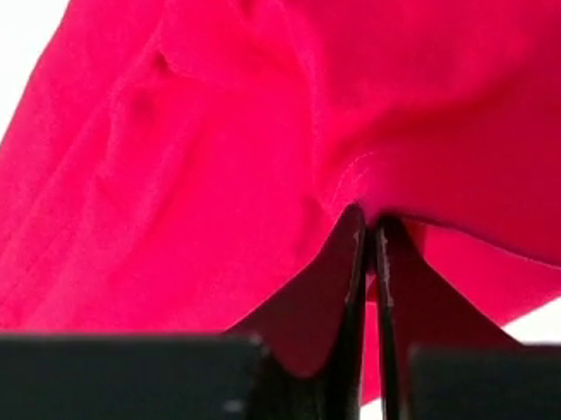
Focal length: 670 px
Of the spot at pixel x=160, y=292 and the spot at pixel x=378, y=259, the more distant from the viewpoint is the spot at pixel x=160, y=292.
Depth comparison of the spot at pixel x=189, y=204 and the spot at pixel x=72, y=240: the farther is the spot at pixel x=72, y=240.
Depth-wise, of the spot at pixel x=261, y=254 and the spot at pixel x=326, y=244, the nearer is the spot at pixel x=326, y=244.
The camera is separated from the spot at pixel x=512, y=405 by 1.2 inches.
Taking depth into account, the spot at pixel x=72, y=240 and the spot at pixel x=189, y=204 are 2.5 inches apart.
The direct distance between the spot at pixel x=326, y=244 and the spot at pixel x=512, y=405 works out to 3.5 inches.
